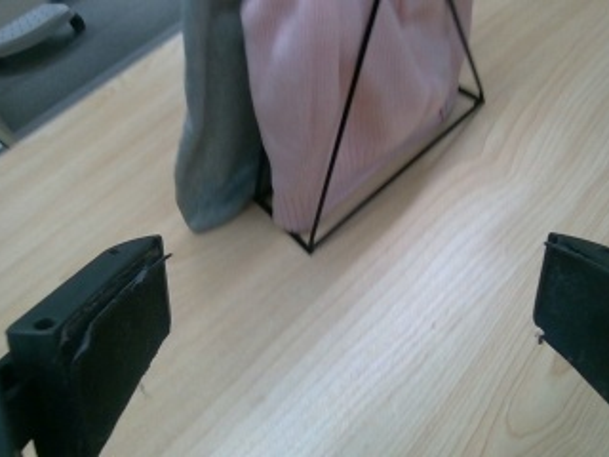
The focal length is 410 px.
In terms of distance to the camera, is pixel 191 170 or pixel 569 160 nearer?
pixel 191 170

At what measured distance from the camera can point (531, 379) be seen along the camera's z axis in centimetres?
22.8

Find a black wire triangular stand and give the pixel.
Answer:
(396,174)

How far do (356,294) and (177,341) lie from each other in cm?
12.4

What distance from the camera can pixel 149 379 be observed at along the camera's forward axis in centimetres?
26.8

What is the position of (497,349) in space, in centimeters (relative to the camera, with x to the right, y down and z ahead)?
(11.3, 7.1, 23.9)

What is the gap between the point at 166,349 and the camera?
27.6 cm

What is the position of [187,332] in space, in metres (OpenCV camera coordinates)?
(-0.079, 0.070, 0.280)

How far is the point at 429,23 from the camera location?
0.24 meters

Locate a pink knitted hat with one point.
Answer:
(303, 94)

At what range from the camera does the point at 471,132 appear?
320 millimetres

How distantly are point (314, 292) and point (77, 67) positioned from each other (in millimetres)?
1597

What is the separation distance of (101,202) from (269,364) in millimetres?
207

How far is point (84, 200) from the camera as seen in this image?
35.7 centimetres

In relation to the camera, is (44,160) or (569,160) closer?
(569,160)

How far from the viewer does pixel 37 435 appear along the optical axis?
0.211 feet

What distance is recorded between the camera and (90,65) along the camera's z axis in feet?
4.85

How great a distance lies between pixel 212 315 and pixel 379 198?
145 mm

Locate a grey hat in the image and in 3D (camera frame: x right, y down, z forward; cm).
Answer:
[214,143], at (-5.6, -5.2, 25.6)

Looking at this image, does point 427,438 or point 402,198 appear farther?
point 402,198
